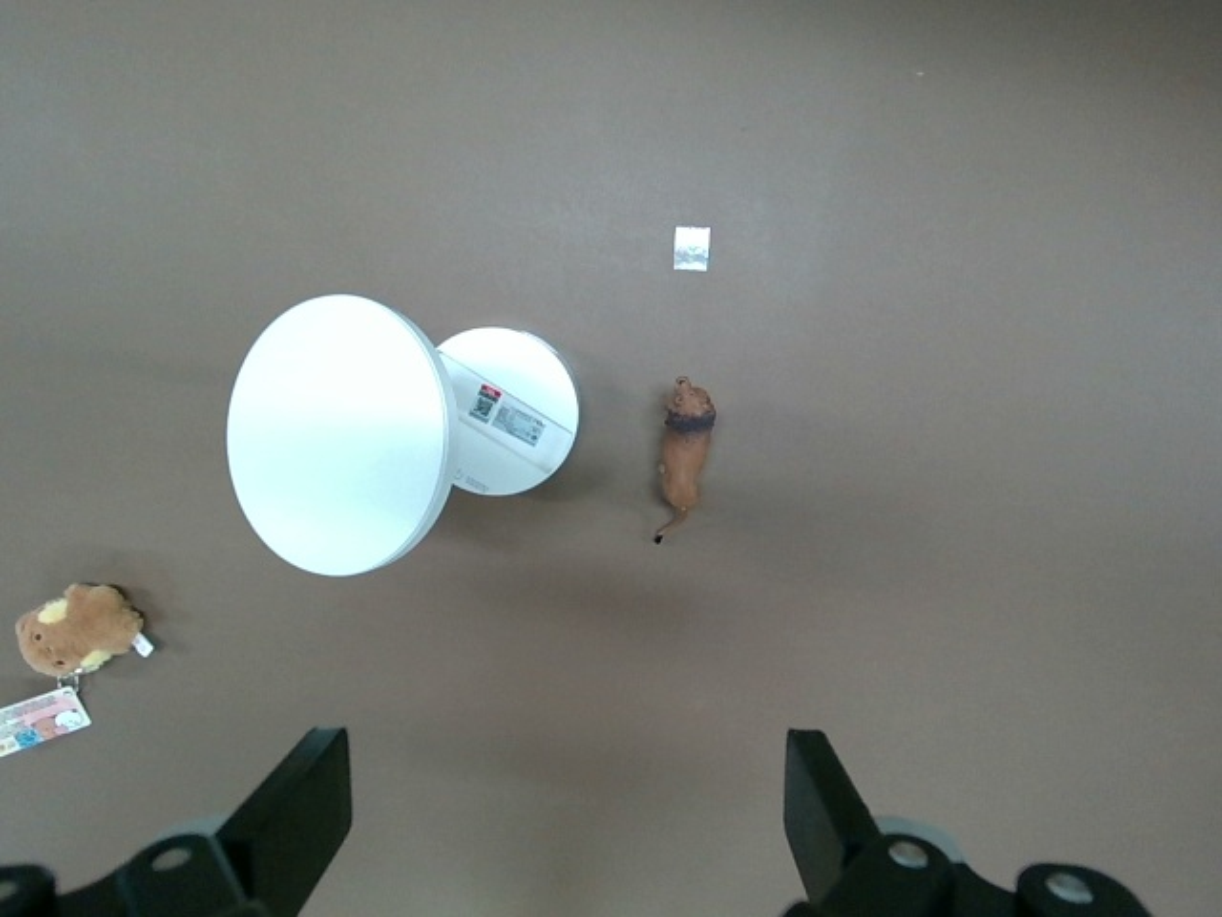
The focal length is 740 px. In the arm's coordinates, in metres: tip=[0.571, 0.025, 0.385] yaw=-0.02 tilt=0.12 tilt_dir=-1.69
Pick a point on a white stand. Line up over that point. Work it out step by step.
White stand: pixel (501, 402)
Where the gripper would land: (609, 442)
Gap right in the image: about -0.075 m
Gap up in the image: about 0.035 m
Image right, in the arm's axes = (cos(yaw), sin(yaw)) = (cos(-0.02), sin(-0.02)) = (1.000, -0.020)
Image up, in the arm's axes = (-sin(yaw), cos(yaw)) = (0.020, 1.000)
Move = gap right * image right + gap up * image up = -0.075 * (1.000, -0.020) + 0.035 * (0.020, 1.000) = (-0.074, 0.037) m
Goal = tip + move = (0.571, 0.025) + (-0.074, 0.037) = (0.497, 0.062) m
Distance to move = sqrt((-0.074)^2 + 0.037^2) = 0.083 m
Lined up before the move (within 0.02 m)? 0.083 >= 0.02, so no
